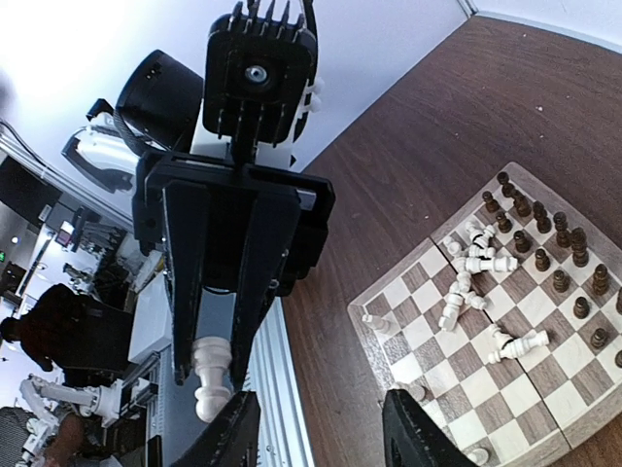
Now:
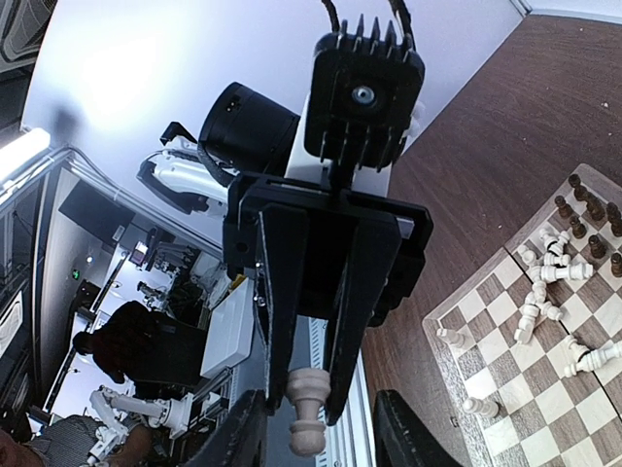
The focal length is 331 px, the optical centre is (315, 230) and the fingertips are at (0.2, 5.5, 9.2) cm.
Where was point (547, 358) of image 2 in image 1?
[471, 345]
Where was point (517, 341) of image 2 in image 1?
[442, 328]
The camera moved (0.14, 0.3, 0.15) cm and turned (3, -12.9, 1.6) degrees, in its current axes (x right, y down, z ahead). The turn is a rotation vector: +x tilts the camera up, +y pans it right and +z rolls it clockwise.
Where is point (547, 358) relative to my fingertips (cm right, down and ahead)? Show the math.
Same point in image 1: (471, 345)
Lens distortion: too large to triangulate
Estimated depth: about 23.8 cm
Right of the camera: about 21.5 cm
Down from the camera: about 11.8 cm
From the fingertips = (right, down, depth) - fingertips = (21.5, 11.8, 23.8) - (0.2, 5.5, 9.2) = (21.3, 6.3, 14.6) cm
Is that point where the fingertips would close? no
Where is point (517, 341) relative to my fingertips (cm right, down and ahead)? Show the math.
Same point in image 1: (442, 328)
Lens distortion: too large to triangulate
Estimated depth: about 26.6 cm
Right of the camera: about 19.5 cm
Down from the camera: about 10.6 cm
From the fingertips = (right, down, depth) - fingertips = (19.5, 10.6, 26.6) - (0.2, 5.5, 9.2) = (19.3, 5.1, 17.4) cm
Is that point where the fingertips would close? no
